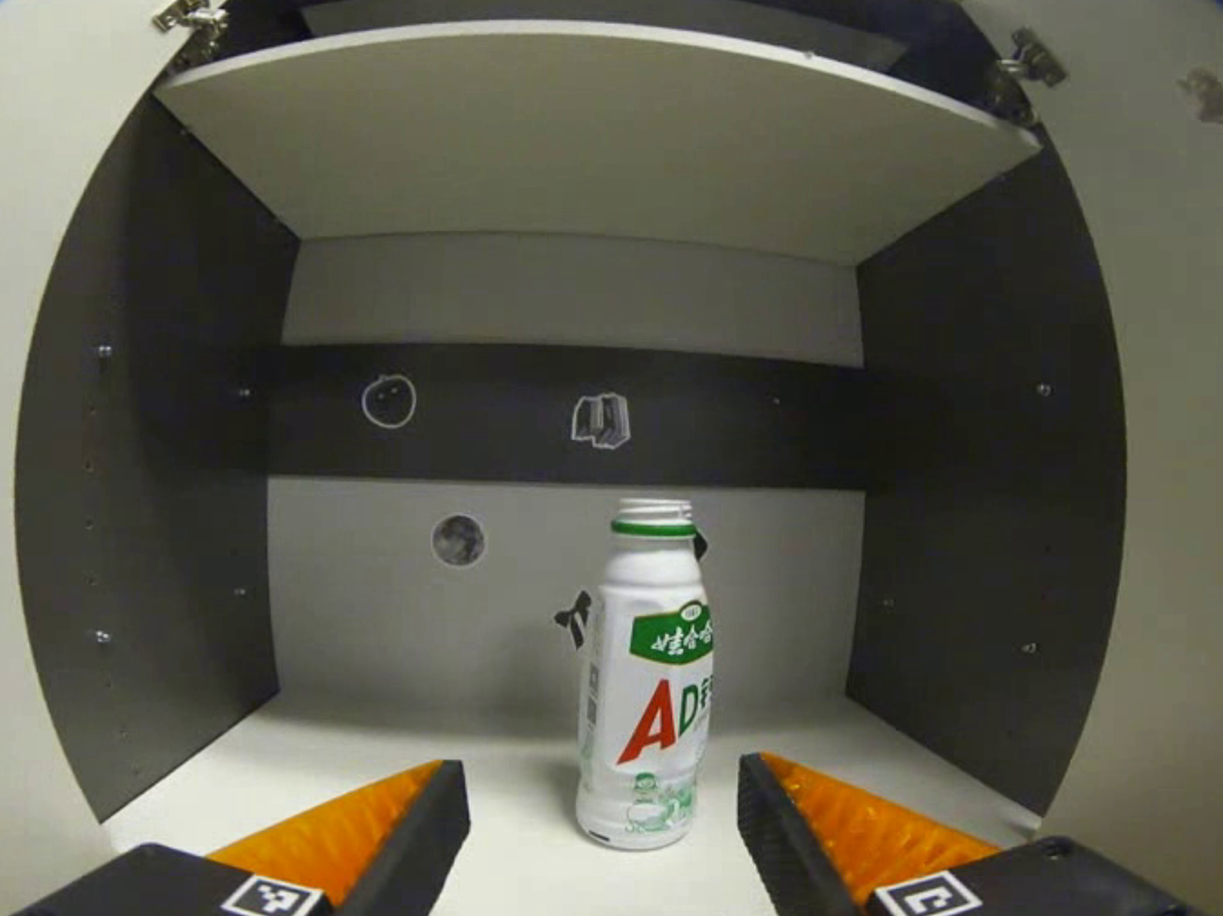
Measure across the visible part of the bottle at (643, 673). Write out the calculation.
True size ≈ 6.1 cm
Opposite edges: (582, 674), (715, 673)
Size in the image = sqrt((715 - 582)^2 + (674 - 673)^2) = 133 px
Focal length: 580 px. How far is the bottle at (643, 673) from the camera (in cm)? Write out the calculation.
Depth = focal length * true size / size in the image = 580 * 6.1 / 133 = 26.6 cm
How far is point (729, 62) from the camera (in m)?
0.210
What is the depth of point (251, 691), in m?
0.366
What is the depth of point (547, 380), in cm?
43.7
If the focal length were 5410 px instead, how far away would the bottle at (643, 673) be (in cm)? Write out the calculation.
Depth = focal length * true size / size in the image = 5410 * 6.1 / 133 = 248.1 cm
